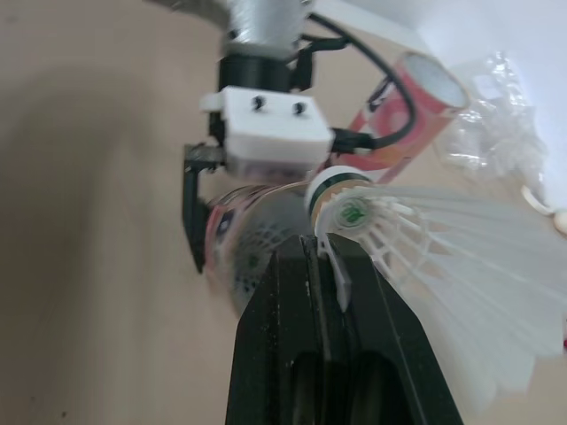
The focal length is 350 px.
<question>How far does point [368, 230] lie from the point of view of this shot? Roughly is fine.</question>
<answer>From where the picture was taken, point [368, 230] is about 12 cm away.</answer>
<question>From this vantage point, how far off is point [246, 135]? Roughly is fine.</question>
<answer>Along the camera's viewing axis, point [246, 135] is 14 cm out.</answer>
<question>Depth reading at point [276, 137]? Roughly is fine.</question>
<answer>Along the camera's viewing axis, point [276, 137] is 15 cm out.</answer>
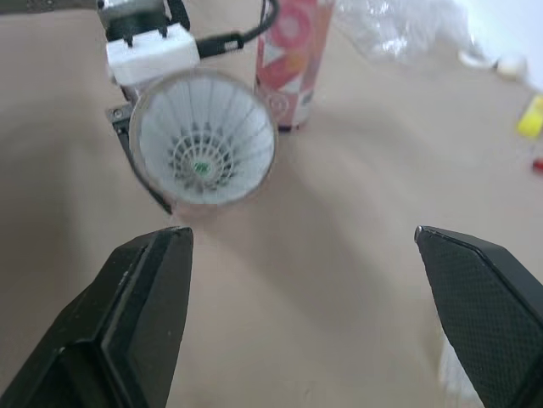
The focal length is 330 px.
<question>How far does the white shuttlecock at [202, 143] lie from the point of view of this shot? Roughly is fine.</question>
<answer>From where the picture was taken, the white shuttlecock at [202, 143] is about 18 cm away.</answer>
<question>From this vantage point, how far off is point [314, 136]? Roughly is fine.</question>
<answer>Along the camera's viewing axis, point [314, 136] is 38 cm out.</answer>
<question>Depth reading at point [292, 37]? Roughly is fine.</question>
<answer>Along the camera's viewing axis, point [292, 37] is 30 cm out.</answer>
